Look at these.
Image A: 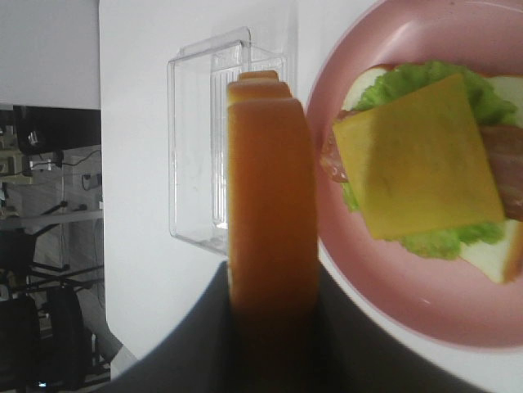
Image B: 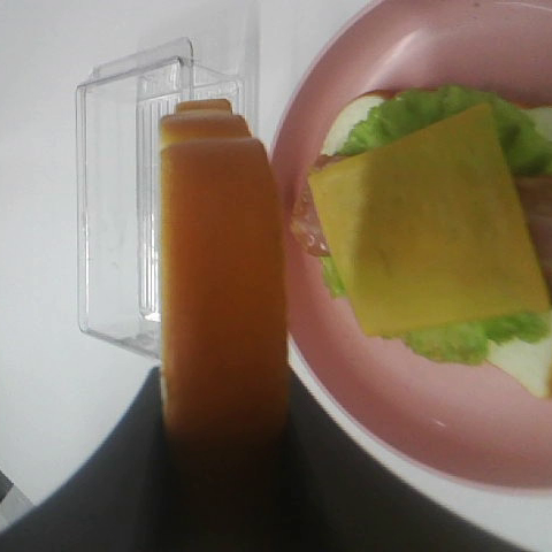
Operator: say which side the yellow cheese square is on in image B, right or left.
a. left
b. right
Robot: b.
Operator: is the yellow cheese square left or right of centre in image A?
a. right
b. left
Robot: a.
